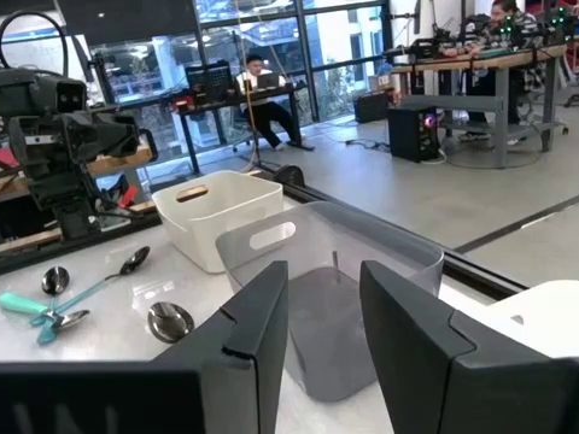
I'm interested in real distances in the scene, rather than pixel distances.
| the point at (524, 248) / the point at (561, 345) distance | 203 cm. |
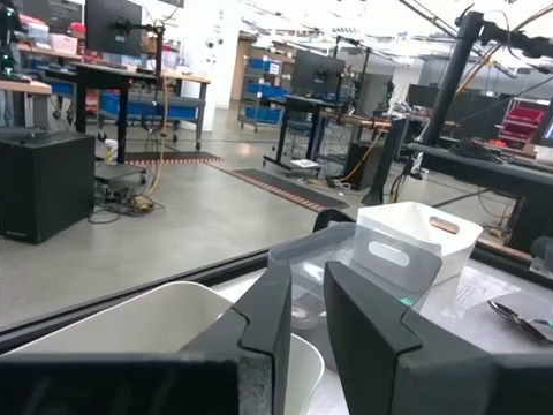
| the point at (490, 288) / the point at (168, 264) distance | 187 cm. |
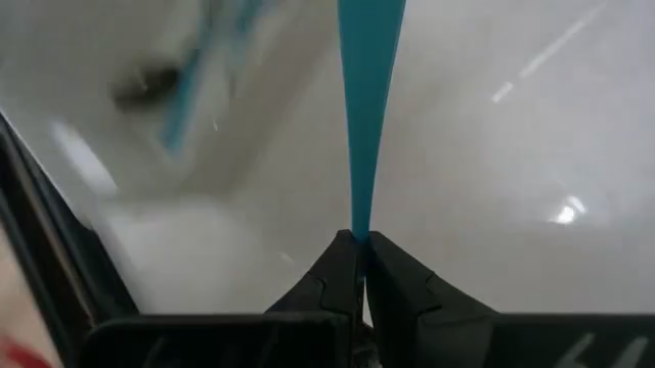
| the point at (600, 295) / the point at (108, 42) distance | 34 cm. |
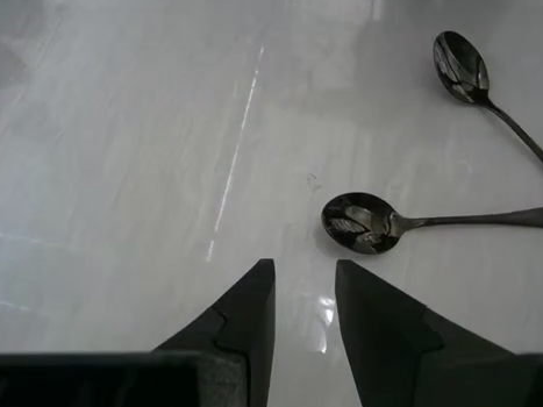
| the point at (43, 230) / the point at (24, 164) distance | 5 cm. |
